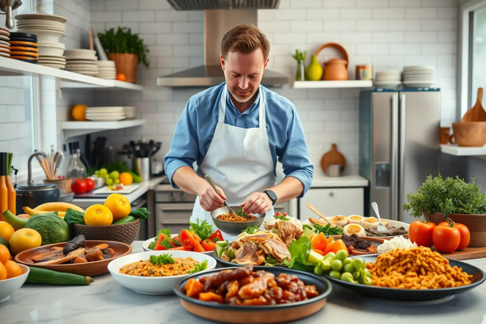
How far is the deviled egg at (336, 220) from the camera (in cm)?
243.7
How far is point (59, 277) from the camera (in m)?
1.706
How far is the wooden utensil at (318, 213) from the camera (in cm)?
244.5
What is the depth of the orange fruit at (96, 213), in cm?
209.6
